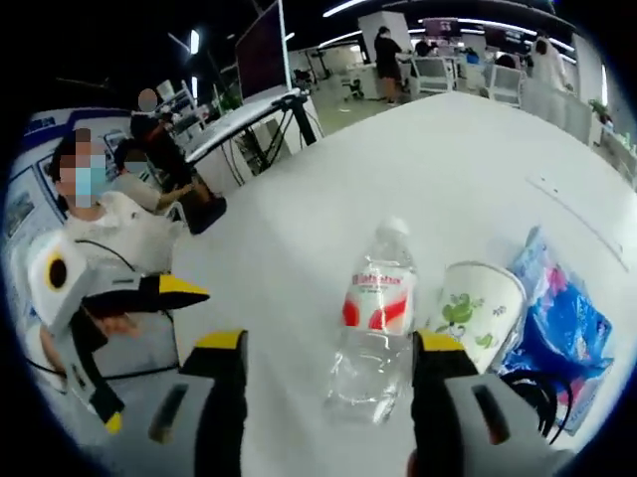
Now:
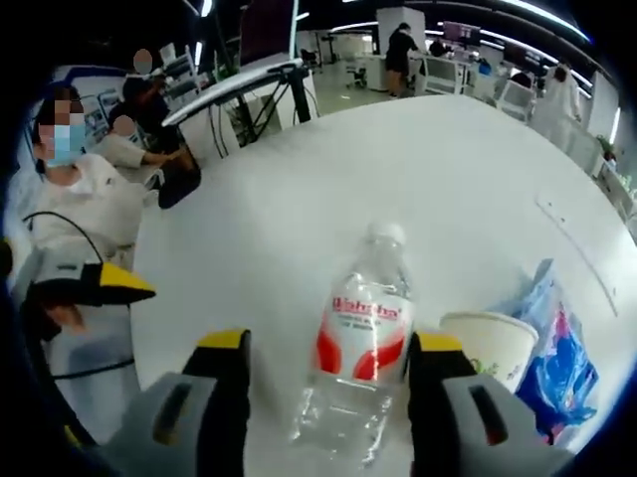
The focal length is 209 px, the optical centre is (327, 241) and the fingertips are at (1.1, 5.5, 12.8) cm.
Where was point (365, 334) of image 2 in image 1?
[376, 296]
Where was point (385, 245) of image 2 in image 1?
[391, 236]
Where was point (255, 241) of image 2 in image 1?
[284, 249]
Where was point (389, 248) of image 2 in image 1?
[392, 238]
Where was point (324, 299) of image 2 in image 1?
[346, 285]
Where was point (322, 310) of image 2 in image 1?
[345, 293]
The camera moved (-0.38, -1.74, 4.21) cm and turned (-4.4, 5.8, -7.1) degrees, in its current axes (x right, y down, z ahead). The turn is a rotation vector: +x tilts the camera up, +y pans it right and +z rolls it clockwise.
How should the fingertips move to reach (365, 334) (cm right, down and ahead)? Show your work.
In image 1: (376, 296)
Lens distortion: too large to triangulate
Depth by eye ≈ 9.4 cm
Right of the camera ≈ 1.9 cm
Down from the camera ≈ 4.6 cm
From the fingertips = (right, down, depth) - fingertips = (1.9, 4.6, 9.4) - (1.1, 5.5, 12.8) = (0.8, -0.9, -3.4) cm
Is that point where the fingertips would close? maybe
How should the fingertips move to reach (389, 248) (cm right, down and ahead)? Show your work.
In image 1: (392, 238)
Lens distortion: small
Corrected for the turn = (392, 238) rotated by (4.4, -5.8, 7.1) degrees = (370, 229)
Parallax in x = 370 - 389 = -19 px
Pixels from centre = 370 - 327 = 43 px
Depth = (focal length * move right - pixels from centre * move ahead) / parallax = (209 * (-0.38) - 43 * 4.21) / (-19) = (-79.42 - 181.03) / (-19) = -260.45 / (-19) = 13.7 cm
Right of the camera = (x - centre x) * depth / focal length = (389 - 327) * 13.7 / 209 = 4.1 cm
Down from the camera = (y - centre y) * depth / focal length = (248 - 241) * 13.7 / 209 = 0.5 cm
From the fingertips = (right, down, depth) - fingertips = (4.1, 0.5, 13.7) - (1.1, 5.5, 12.8) = (3.0, -5.0, 0.9) cm
Is that point where the fingertips would close? no
